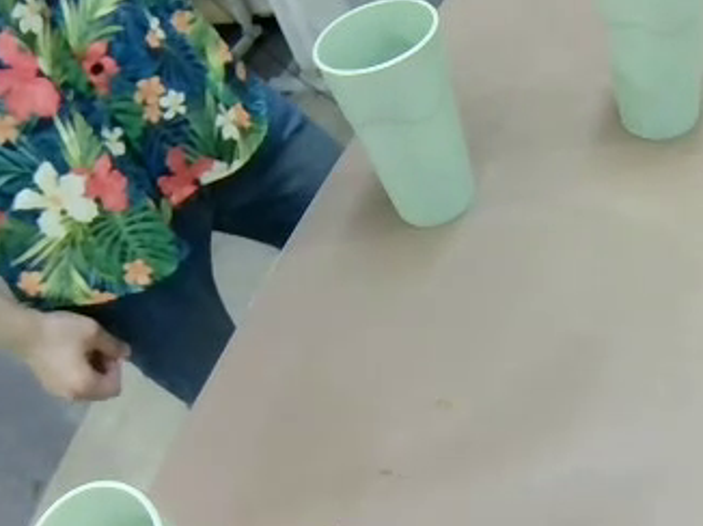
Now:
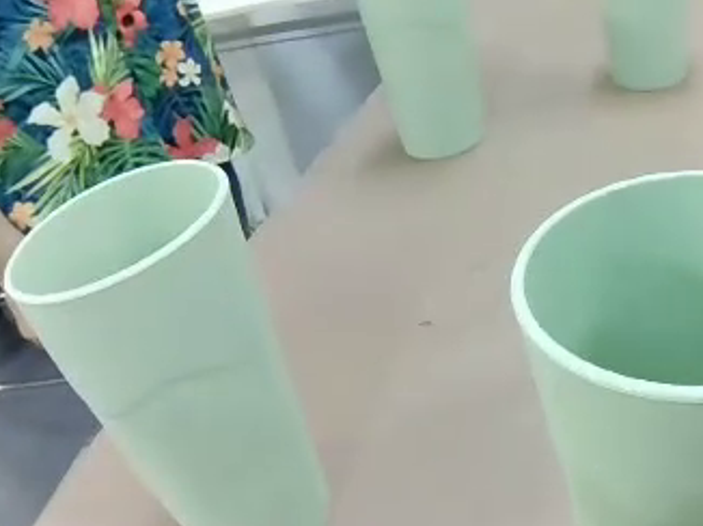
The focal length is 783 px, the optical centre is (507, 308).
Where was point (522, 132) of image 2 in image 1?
[514, 195]
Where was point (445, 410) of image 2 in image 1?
out of view
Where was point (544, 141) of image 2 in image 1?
[534, 213]
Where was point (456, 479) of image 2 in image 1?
out of view
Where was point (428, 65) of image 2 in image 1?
[407, 151]
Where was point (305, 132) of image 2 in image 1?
out of view
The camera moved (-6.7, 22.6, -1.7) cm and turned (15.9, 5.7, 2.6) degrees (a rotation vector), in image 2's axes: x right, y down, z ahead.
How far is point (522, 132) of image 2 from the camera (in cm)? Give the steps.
Match in image 1: (514, 195)
Lens distortion: small
Corrected for the turn = (514, 195) rotated by (-15.9, -5.7, -2.6) degrees = (435, 415)
Shift in y = 415 - 132 = 283 px
Pixels from centre = 415 - 308 = 107 px
Depth = (focal length * move down - pixels from centre * move ahead) / shift = (783 * 22.6 - 107 * (-1.7)) / 283 = (17695.8 - (-181.9)) / 283 = 17877.7 / 283 = 63.2 cm
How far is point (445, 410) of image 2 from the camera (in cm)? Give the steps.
Match in image 1: out of view, so can't triangulate
Depth by eye ≈ 38.6 cm
